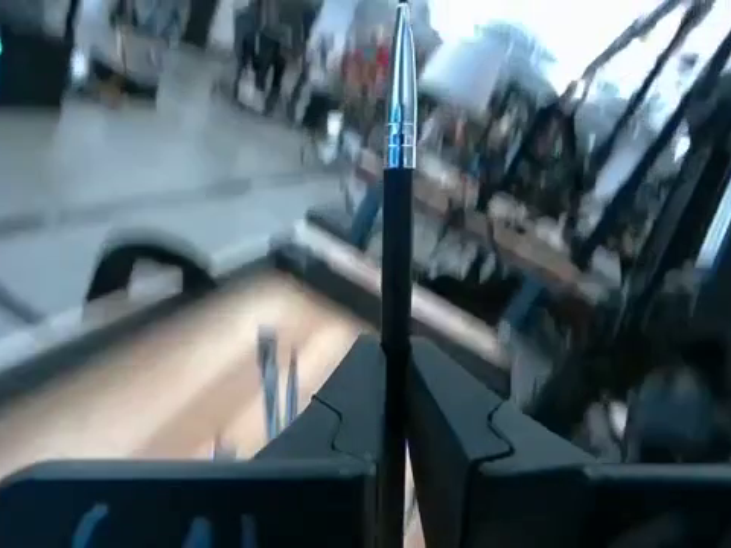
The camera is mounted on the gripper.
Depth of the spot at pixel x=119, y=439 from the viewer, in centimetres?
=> 28.7
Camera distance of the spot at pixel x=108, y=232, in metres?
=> 1.998
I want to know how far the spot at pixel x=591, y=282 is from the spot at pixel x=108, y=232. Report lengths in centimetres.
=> 181.7
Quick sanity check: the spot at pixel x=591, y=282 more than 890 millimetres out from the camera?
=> yes
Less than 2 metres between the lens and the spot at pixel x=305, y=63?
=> no
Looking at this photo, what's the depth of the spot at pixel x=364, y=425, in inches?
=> 2.6
